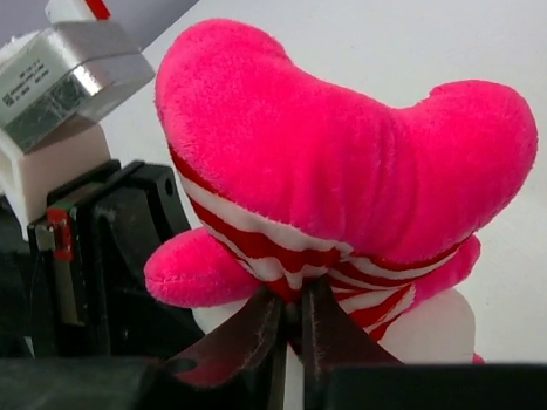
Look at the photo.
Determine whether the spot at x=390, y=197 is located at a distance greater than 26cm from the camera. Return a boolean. False
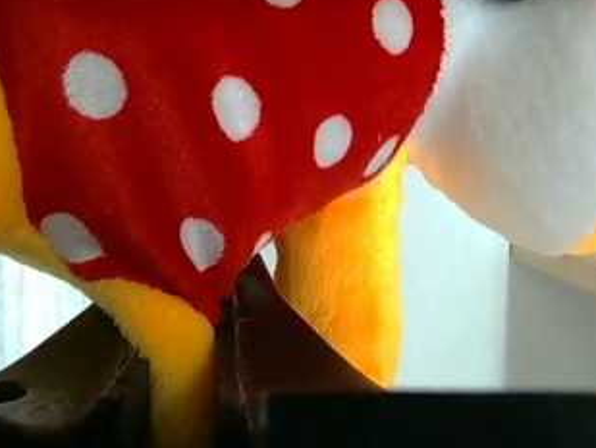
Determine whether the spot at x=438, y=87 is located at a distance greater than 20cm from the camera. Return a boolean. False
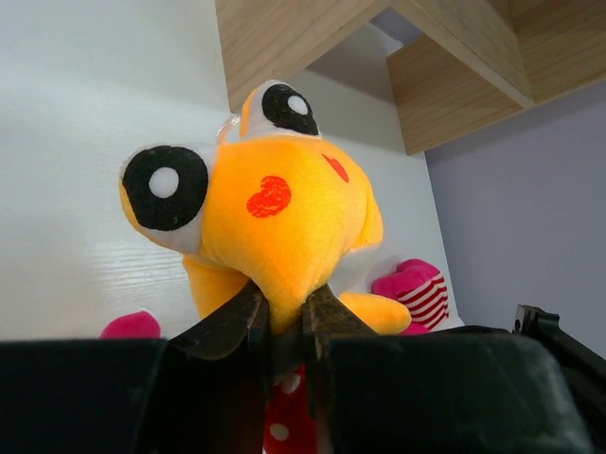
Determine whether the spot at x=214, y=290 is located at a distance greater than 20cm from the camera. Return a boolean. False
